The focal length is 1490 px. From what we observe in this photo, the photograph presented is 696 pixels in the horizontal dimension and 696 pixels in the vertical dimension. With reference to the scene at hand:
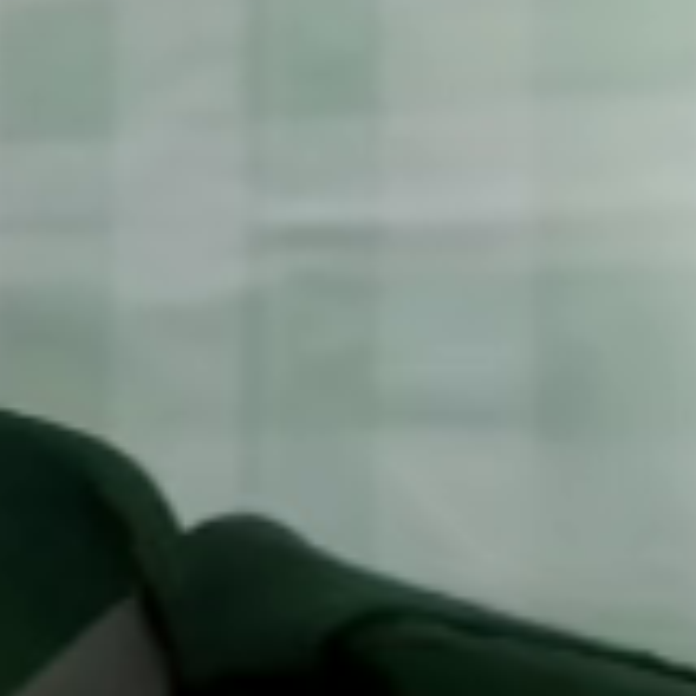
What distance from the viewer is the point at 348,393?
0.394 metres

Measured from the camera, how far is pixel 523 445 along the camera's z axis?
37.6 cm

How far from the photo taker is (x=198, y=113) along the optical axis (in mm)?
411

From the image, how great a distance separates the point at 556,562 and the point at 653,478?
0.032 m

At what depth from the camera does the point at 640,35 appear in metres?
0.367

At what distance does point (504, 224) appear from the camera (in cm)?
37.8

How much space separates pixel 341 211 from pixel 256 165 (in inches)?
1.11

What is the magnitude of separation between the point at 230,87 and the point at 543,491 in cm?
13.7

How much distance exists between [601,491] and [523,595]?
32 millimetres

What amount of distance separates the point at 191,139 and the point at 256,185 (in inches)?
0.96

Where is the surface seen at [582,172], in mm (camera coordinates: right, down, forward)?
(57, -43, 371)

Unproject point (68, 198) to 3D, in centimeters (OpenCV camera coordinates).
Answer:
(-8.1, -4.4, 42.7)

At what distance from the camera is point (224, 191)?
1.338 ft

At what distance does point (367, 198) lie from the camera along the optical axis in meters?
0.392

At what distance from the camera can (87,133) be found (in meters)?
0.425

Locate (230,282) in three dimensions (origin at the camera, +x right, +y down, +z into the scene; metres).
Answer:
(-0.032, -0.018, 0.408)

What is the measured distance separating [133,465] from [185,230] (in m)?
0.068

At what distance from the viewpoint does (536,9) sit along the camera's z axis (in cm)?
37.6
